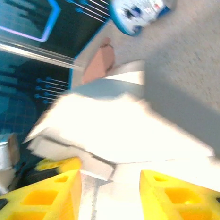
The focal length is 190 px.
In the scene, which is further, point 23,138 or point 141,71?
point 23,138

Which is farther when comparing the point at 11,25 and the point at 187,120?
the point at 11,25

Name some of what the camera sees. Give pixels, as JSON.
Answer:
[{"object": "white paper box", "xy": [107, 128]}]

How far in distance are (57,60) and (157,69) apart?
619 mm

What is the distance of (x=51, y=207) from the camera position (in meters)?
0.058

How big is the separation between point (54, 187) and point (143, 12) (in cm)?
35.2

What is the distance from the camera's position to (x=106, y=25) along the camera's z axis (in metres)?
0.591

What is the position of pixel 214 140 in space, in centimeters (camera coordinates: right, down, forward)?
(13.4, 4.0, 23.7)

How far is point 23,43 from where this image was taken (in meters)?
0.776

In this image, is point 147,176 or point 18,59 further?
point 18,59

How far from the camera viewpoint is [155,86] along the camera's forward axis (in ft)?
1.148

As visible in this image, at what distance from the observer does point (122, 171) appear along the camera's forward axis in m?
0.294

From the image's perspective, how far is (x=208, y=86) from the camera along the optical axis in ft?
0.844

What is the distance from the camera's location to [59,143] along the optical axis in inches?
10.68

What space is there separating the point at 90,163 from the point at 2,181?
12.3cm

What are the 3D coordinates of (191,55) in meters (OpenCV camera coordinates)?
(0.127, -0.085, 0.290)

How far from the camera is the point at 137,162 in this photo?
0.275 metres

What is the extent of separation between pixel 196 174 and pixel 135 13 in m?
0.296
